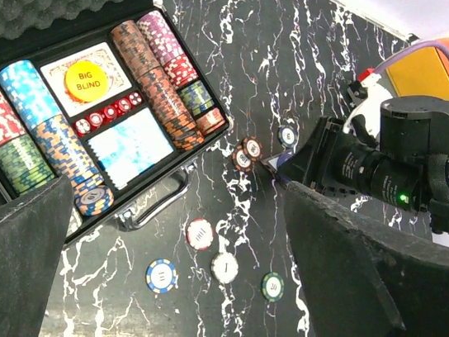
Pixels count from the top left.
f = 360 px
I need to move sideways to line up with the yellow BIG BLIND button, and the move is 107 mm to the left.
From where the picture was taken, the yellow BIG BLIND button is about 414 mm away.
